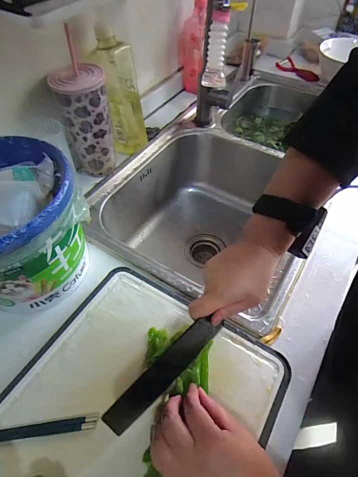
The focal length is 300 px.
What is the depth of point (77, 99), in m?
0.542
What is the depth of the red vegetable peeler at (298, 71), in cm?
96.3
